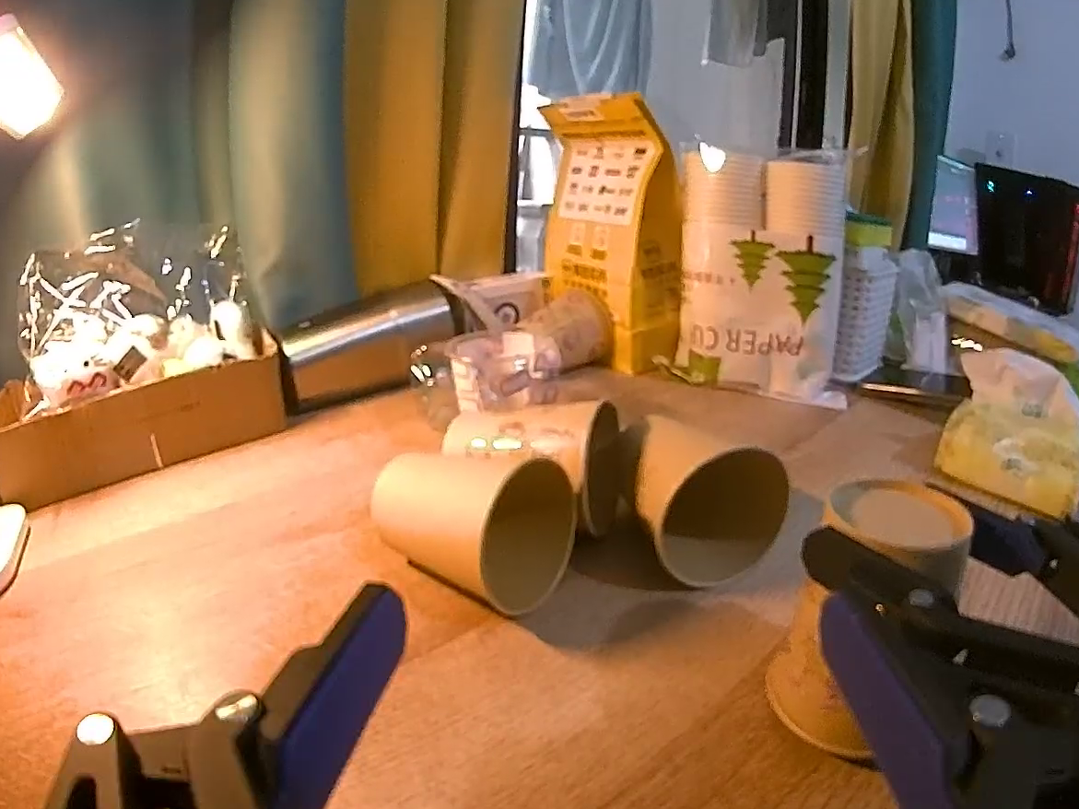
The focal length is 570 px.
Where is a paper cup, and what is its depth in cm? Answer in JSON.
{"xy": [471, 508], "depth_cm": 21.4}
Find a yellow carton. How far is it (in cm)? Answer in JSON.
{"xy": [614, 234], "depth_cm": 48.3}
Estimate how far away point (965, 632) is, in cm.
10.5
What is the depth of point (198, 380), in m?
0.32
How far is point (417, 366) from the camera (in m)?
0.39
